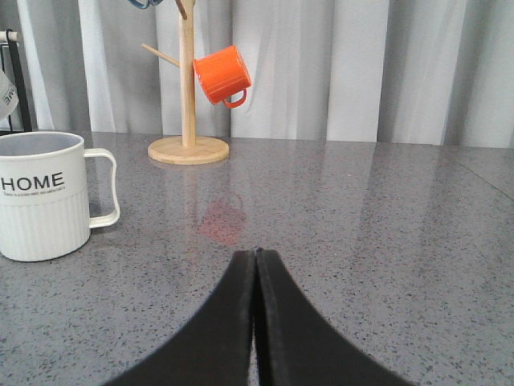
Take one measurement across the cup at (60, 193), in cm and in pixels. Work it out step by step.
Real span ≈ 11.8 cm
Opposite edges: (60, 132), (60, 256)
Span in pixels = 256 - 132 = 124 px
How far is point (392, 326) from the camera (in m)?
0.287
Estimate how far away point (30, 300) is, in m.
0.300
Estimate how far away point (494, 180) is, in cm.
59.0
